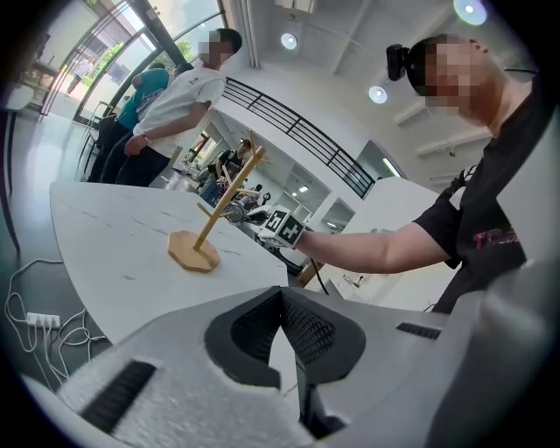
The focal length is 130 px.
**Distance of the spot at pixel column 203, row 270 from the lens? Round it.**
30 cm

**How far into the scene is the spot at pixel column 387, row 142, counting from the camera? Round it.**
311 cm

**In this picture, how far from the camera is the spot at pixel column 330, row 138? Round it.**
326 cm

